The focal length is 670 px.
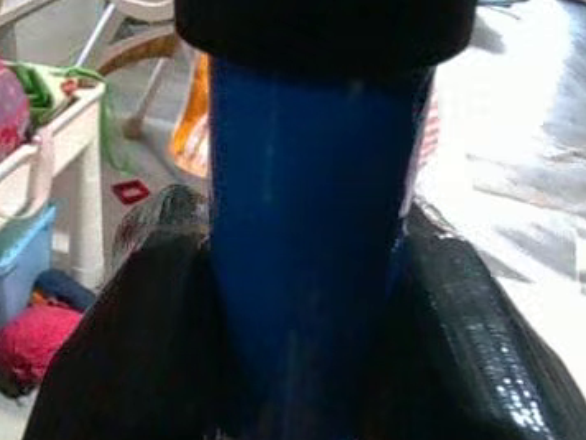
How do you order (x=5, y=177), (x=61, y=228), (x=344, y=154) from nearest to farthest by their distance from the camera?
1. (x=344, y=154)
2. (x=5, y=177)
3. (x=61, y=228)

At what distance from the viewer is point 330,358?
0.070 meters

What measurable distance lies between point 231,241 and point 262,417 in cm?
2.3

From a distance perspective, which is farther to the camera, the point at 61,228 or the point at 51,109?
the point at 61,228

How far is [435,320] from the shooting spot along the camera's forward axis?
0.222 feet

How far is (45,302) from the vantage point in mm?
1115

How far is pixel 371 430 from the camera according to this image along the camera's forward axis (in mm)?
75

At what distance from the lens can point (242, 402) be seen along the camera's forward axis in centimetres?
7.6

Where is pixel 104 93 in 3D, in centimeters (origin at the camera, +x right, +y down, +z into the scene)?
(-30.3, -20.4, 104.9)

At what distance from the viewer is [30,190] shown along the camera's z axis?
88.7 cm

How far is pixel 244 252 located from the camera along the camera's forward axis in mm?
65

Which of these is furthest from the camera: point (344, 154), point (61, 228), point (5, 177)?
point (61, 228)

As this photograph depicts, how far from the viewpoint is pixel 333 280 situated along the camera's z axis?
6.4 centimetres

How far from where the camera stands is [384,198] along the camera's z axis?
0.061m

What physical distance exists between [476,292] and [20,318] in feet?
3.532

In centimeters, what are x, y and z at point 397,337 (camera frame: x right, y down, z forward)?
(1.0, 1.2, 7.0)

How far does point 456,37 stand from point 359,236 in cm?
2.0

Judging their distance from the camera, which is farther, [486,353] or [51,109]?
[51,109]

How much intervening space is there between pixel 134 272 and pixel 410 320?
28 mm

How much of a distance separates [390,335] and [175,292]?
0.023 m

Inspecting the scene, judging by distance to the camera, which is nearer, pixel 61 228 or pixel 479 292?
pixel 479 292

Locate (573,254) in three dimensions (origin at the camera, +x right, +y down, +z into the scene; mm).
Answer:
(615, 74, 1550)
